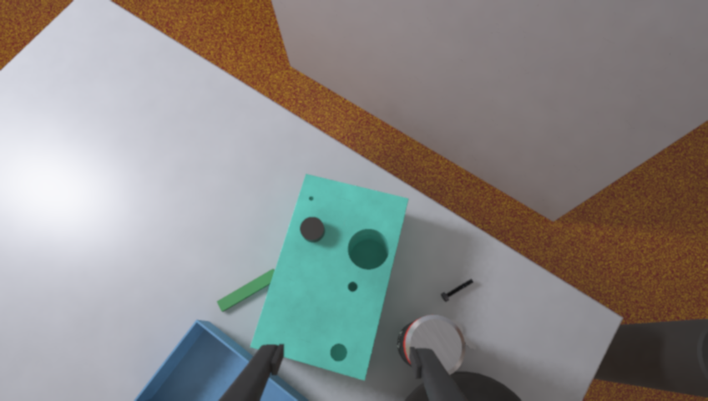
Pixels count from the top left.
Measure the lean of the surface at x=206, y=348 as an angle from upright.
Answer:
approx. 90°
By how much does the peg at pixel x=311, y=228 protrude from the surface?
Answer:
approx. 0.5in
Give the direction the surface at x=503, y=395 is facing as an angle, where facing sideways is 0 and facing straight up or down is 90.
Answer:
approx. 30°
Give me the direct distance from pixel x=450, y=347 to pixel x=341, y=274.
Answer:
approx. 5.6in
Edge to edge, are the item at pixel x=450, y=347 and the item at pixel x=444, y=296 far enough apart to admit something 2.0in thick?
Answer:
no
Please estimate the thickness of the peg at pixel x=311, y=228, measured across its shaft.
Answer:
approx. 1.0in
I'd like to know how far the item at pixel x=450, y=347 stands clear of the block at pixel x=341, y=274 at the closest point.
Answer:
approx. 1.0in
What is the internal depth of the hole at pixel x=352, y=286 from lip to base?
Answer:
approx. 0.6in
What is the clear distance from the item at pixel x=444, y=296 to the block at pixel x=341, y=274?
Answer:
approx. 2.5in
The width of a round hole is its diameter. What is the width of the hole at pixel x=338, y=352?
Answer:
approx. 0.7in
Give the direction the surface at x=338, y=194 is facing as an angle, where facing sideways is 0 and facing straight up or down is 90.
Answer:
approx. 90°
